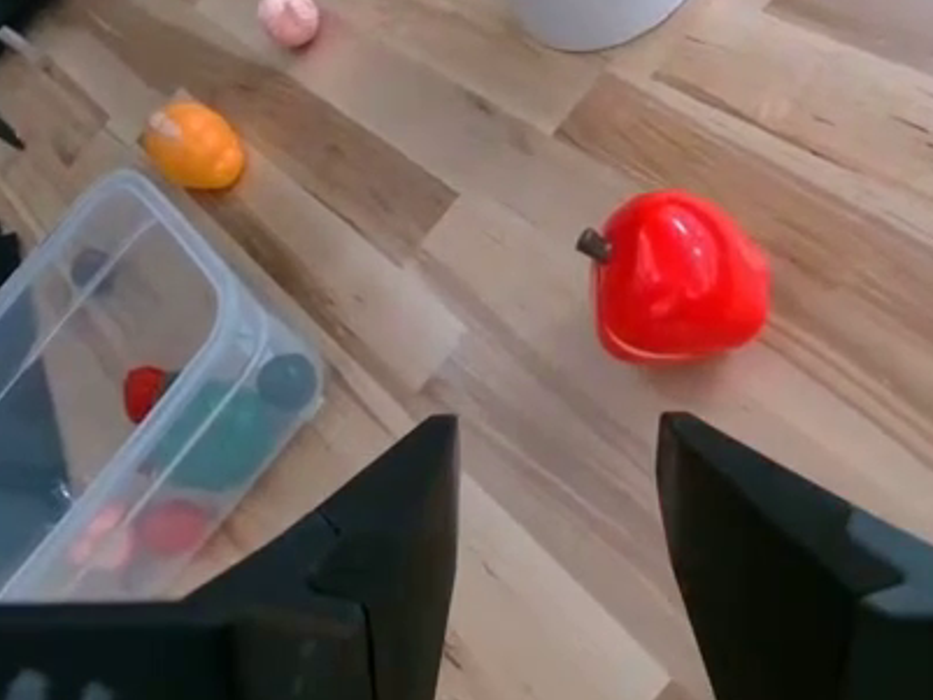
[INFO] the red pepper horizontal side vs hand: Right.
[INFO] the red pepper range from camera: 23 cm.
